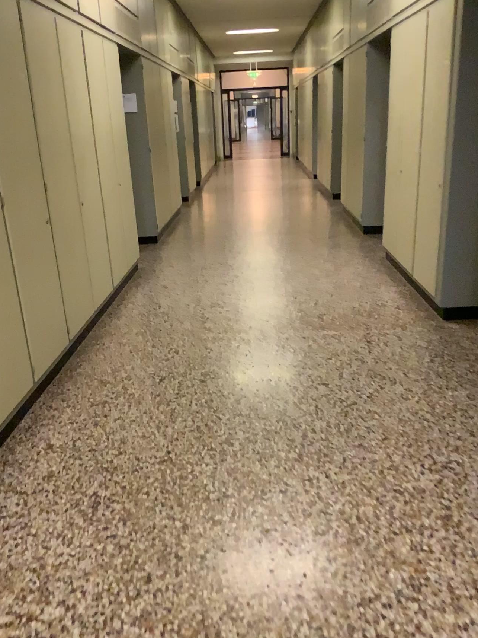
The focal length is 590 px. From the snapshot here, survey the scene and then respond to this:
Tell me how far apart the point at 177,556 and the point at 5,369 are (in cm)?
131

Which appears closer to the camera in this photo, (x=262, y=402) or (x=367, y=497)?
(x=367, y=497)

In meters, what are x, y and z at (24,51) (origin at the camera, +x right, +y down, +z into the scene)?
(-1.17, -1.45, 3.21)

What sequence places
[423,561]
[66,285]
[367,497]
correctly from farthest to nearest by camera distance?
[66,285] → [367,497] → [423,561]

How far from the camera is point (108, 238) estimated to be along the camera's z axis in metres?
4.92

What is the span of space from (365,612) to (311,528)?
0.43m

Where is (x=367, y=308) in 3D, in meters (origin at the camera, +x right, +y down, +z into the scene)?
(1.02, -0.09, 4.71)

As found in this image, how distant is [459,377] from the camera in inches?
136

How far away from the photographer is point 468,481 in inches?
97.8

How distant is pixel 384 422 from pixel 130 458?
50.3 inches

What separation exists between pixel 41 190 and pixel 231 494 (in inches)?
81.3

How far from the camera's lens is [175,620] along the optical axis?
6.14 feet

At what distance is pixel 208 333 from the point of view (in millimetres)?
4310

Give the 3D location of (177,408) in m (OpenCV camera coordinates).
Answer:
(-0.33, 0.49, 3.24)

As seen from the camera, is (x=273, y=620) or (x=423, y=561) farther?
(x=423, y=561)

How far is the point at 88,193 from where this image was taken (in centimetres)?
435

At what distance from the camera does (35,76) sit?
3.36 metres

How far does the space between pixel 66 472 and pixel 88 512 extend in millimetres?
336

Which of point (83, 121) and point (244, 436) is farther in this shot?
point (83, 121)

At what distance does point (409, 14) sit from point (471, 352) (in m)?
2.74

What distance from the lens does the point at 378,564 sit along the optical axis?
2.06m

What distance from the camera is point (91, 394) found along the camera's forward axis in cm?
345

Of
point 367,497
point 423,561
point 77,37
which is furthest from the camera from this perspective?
point 77,37
